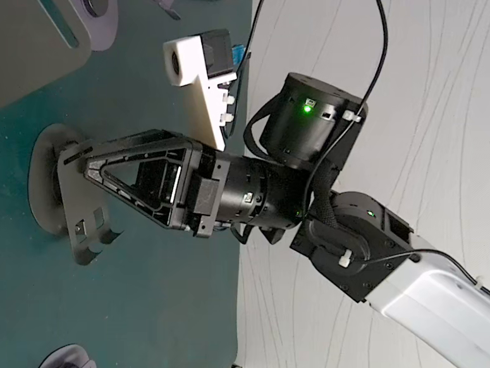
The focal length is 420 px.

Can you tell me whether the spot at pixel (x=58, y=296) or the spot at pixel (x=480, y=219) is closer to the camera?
The spot at pixel (x=58, y=296)
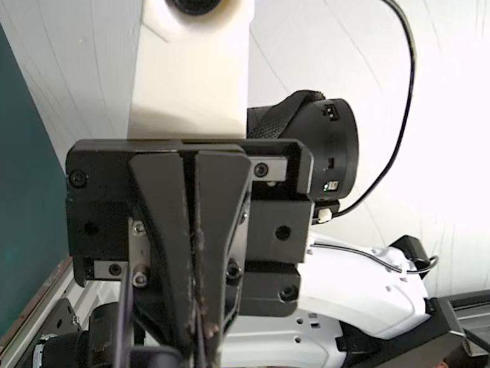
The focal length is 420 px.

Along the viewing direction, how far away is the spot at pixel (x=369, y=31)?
66.1 cm
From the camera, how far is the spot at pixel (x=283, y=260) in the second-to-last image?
82.9 cm
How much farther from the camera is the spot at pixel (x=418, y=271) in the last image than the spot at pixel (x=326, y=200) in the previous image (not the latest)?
6.3 cm
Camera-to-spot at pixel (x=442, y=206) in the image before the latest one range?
77.7 cm
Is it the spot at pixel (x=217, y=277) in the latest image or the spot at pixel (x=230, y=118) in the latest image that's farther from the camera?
The spot at pixel (x=230, y=118) in the latest image
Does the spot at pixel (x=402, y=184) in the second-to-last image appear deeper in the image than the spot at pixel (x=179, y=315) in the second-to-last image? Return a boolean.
True
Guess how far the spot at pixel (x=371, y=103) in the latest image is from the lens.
69.0 cm
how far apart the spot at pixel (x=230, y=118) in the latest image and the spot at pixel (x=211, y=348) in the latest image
8.5 cm
